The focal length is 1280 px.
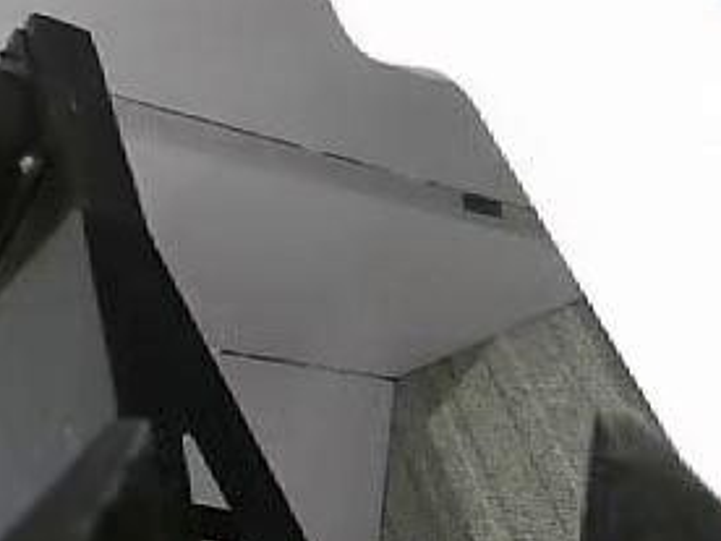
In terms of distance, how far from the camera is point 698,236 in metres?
0.203

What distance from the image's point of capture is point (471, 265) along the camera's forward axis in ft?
4.468

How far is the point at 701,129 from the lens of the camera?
0.671 ft

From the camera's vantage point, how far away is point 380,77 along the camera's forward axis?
3.982ft

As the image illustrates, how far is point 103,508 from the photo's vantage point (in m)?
0.098

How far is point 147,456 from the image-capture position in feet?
0.352

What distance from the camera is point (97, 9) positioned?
1.028 metres

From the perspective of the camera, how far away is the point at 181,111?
3.713 ft
